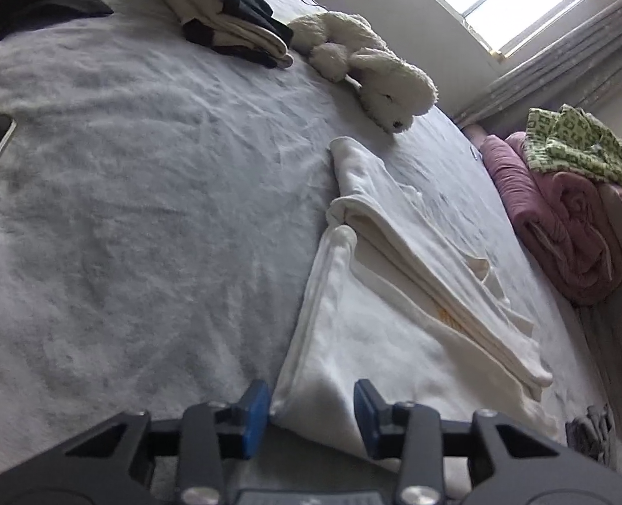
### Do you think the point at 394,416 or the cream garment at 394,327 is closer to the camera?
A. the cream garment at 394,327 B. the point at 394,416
B.

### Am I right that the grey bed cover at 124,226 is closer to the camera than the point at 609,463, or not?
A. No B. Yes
B.

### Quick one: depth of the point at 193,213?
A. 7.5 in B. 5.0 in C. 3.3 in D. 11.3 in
A.

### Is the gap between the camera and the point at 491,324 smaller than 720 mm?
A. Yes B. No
A.

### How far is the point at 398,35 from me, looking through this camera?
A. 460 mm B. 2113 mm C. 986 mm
B.

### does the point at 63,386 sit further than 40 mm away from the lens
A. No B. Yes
B.

